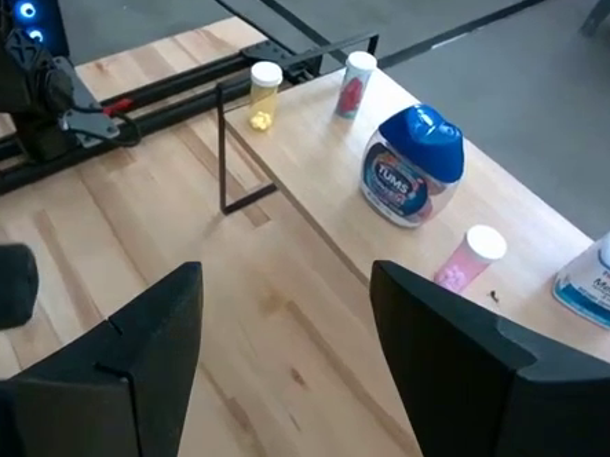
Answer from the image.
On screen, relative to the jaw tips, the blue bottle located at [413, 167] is higher.
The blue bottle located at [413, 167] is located 24cm from the end effector's fingertips.
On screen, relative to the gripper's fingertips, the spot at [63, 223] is higher.
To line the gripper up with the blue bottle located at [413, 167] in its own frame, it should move 10cm right and 3cm down.
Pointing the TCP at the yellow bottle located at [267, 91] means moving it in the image up.
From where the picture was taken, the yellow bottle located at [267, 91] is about 39cm away.
